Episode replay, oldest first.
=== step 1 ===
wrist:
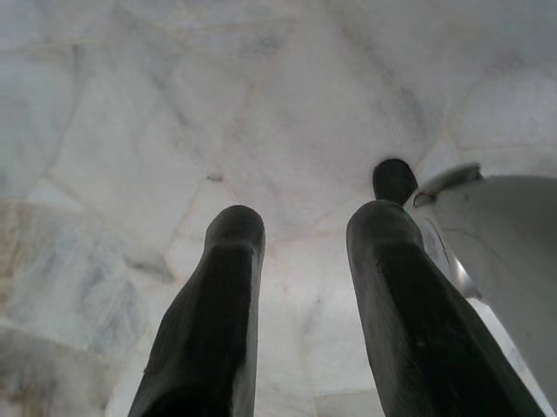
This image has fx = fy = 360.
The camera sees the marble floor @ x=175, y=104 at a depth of 64 cm.
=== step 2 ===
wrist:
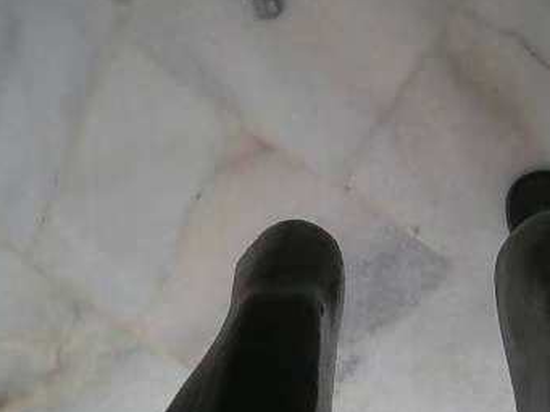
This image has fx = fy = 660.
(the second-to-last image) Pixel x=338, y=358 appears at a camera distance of 65 cm.
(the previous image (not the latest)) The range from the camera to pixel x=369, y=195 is 59 cm.
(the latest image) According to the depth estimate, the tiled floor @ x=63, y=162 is 68 cm from the camera.
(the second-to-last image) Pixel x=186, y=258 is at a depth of 68 cm.
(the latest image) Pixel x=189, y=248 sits 65 cm from the camera.
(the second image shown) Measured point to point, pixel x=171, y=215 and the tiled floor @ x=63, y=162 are 12 cm apart.
